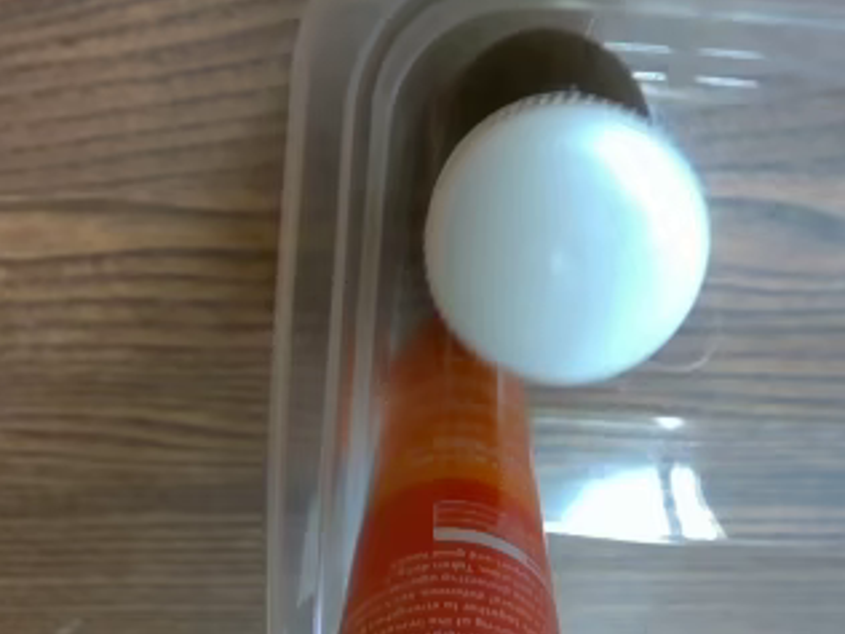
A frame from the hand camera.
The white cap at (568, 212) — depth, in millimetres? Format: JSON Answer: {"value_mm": 85}
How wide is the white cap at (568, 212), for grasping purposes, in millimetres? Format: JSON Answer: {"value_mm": 29}
